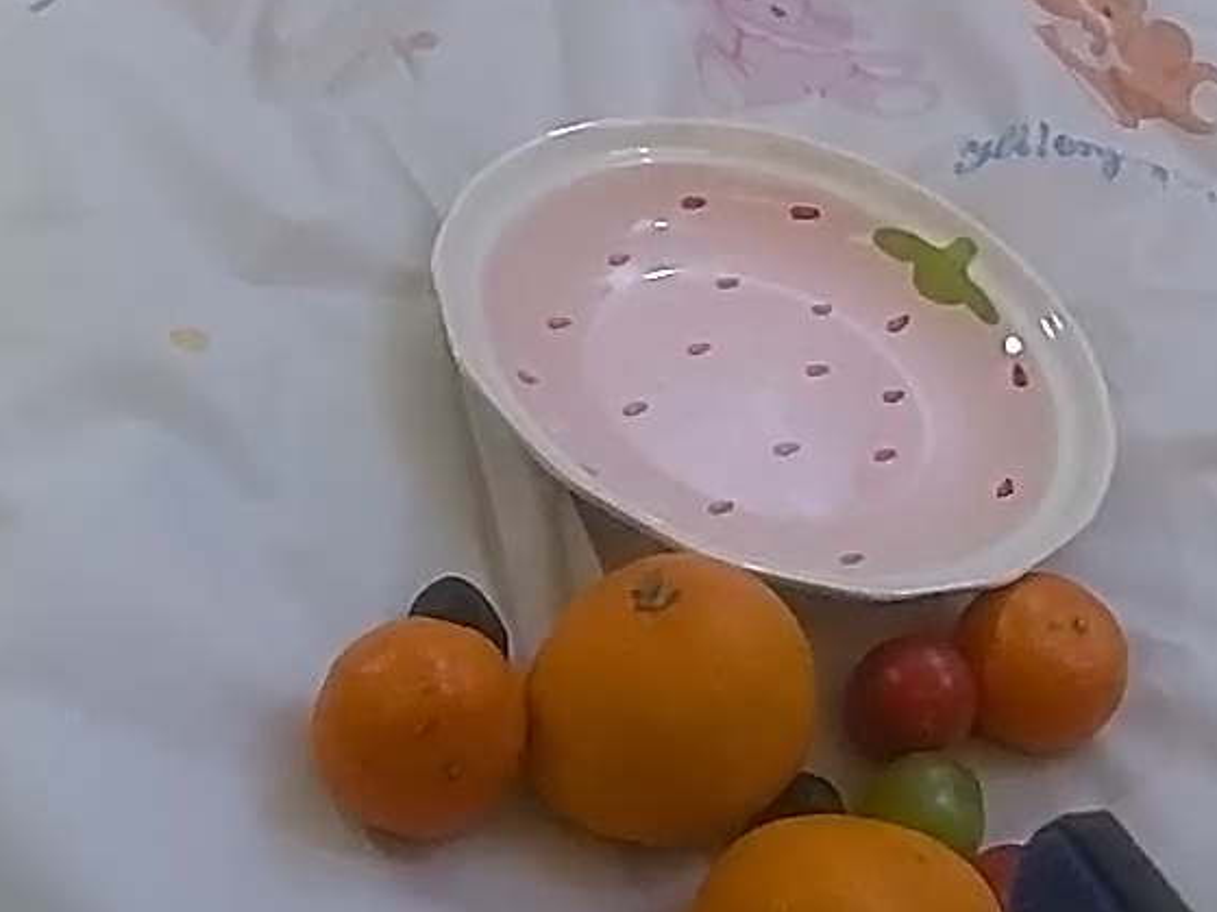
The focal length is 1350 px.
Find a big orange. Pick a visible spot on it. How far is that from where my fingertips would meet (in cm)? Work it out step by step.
Where the fingertips would meet: at (438, 783), depth ~ 13.1 cm
Big orange: at (678, 671), depth ~ 25.8 cm
Ahead = object depth - fingertip depth = 25.8 - 13.1 = 12.7 cm
Right of the fingertips ~ 4.7 cm
Down from the fingertips ~ 1.2 cm
Total distance = sqrt(ahead**2 + right**2 + down**2) = sqrt(12.7**2 + 4.7**2 + 1.2**2) = 13.6 cm
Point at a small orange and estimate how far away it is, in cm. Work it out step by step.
Location: (425, 710)
Edge pixels: (341, 806), (498, 649)
Span in pixels = sqrt((498 - 341)**2 + (806 - 649)**2) = 222 px
Physical span ~ 4.4 cm
Depth = focal length * physical span / span in pixels = 1350 * 4.4 / 222 = 26.8 cm
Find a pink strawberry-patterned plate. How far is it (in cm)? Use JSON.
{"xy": [763, 347], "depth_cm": 39.7}
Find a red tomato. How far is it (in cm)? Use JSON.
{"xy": [908, 701], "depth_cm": 28.6}
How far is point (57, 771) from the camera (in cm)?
25.2
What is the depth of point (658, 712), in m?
0.257
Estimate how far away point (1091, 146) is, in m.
0.456
